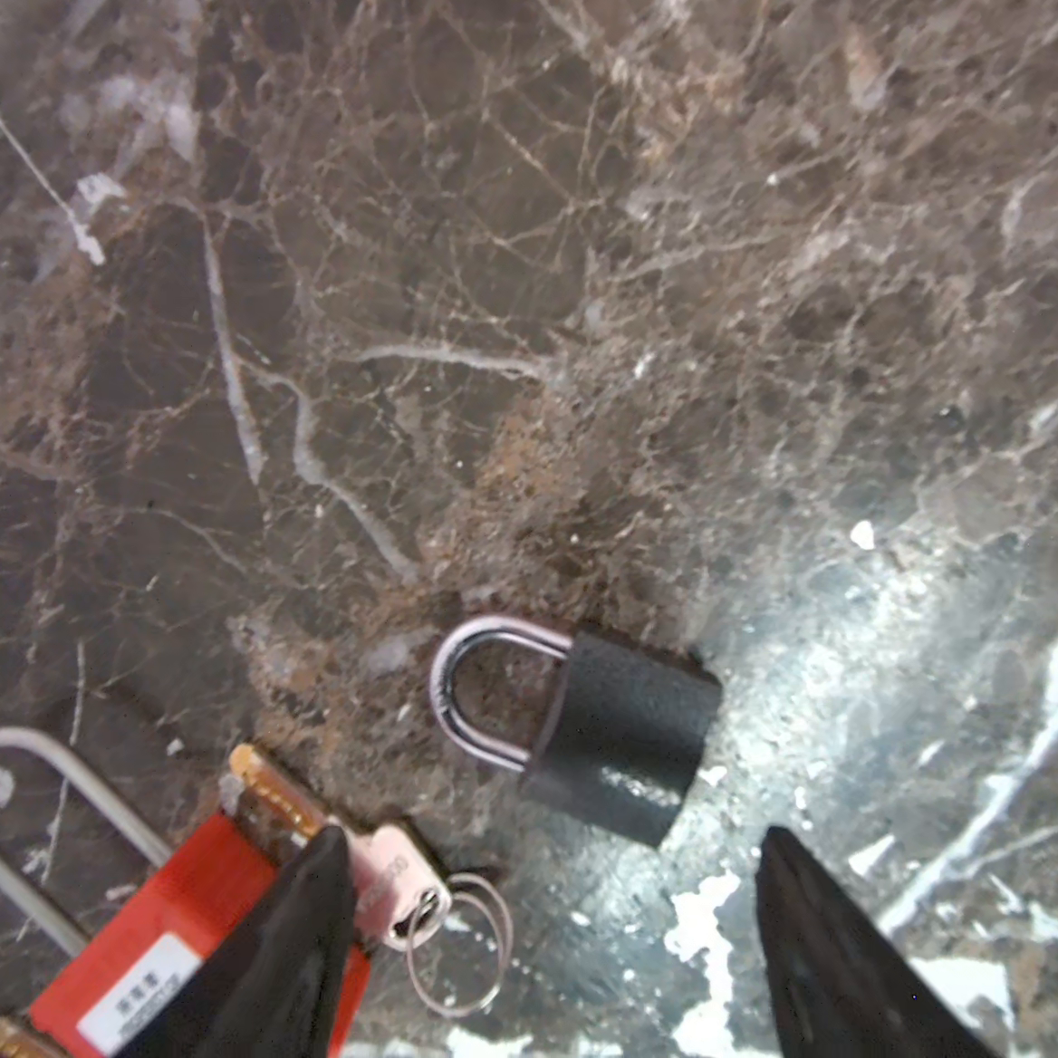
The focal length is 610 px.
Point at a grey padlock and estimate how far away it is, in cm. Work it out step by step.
Location: (611, 765)
Edges: (433, 662), (696, 770)
Size in the image = sqrt((696 - 433)^2 + (770 - 662)^2) = 284 px
Real size: about 5.2 cm
Depth = focal length * real size / size in the image = 610 * 5.2 / 284 = 11.2 cm
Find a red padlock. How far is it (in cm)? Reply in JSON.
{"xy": [129, 969], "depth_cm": 10.9}
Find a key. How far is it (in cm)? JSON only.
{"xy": [400, 886], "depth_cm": 12.4}
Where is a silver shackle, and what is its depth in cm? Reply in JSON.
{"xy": [25, 738], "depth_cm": 11.3}
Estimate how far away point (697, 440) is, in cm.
11.3
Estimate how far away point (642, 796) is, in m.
0.109
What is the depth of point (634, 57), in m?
0.105
